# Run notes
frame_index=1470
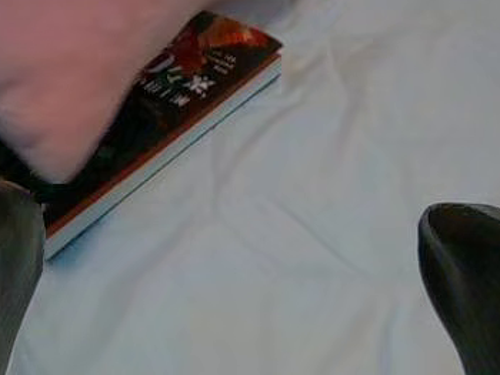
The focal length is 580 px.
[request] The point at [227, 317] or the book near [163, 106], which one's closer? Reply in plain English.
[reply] The point at [227, 317] is in front.
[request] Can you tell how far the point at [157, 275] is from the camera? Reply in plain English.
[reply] Approximately 27.6 cm.
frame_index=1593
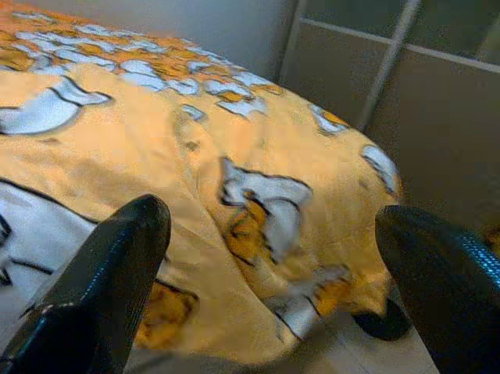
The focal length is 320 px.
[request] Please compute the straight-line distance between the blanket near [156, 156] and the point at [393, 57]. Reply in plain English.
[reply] About 120.0 cm.
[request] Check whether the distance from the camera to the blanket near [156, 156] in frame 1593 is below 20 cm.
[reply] No.
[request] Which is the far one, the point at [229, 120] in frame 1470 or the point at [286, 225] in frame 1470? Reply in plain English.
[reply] It would be the point at [229, 120] in frame 1470.
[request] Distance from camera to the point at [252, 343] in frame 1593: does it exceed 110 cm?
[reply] No.
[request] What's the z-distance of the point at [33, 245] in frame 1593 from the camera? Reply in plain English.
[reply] Looks like 32.3 cm.
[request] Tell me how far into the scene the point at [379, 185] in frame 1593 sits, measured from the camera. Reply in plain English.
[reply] 65.4 cm or so.
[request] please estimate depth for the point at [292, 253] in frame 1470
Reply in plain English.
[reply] Roughly 29.6 cm.
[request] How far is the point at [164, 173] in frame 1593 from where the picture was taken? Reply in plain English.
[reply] About 39.9 cm.
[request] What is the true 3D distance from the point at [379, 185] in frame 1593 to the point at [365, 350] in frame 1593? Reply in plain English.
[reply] That's roughly 55.8 cm.
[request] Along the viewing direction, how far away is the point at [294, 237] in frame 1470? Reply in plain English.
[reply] 30.3 cm from the camera.
